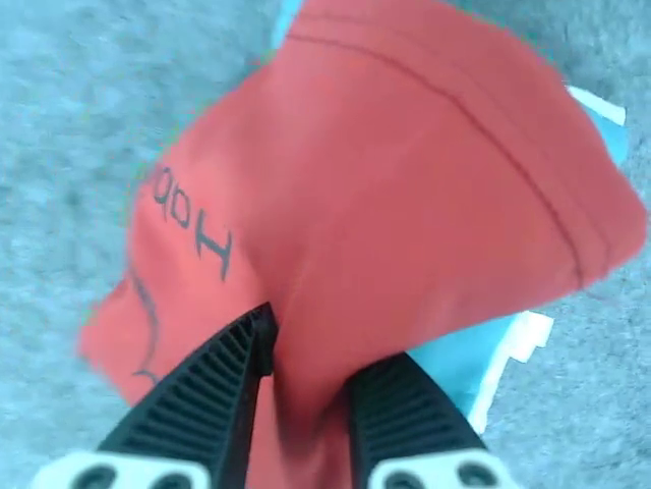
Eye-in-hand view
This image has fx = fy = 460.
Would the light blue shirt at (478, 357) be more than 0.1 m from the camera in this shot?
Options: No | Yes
Yes
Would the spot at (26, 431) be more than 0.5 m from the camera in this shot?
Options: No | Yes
No
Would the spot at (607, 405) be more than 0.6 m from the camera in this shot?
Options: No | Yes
No
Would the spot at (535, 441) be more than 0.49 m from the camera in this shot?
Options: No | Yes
No
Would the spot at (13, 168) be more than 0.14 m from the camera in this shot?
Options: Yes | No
Yes
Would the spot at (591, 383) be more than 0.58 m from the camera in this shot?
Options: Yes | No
No
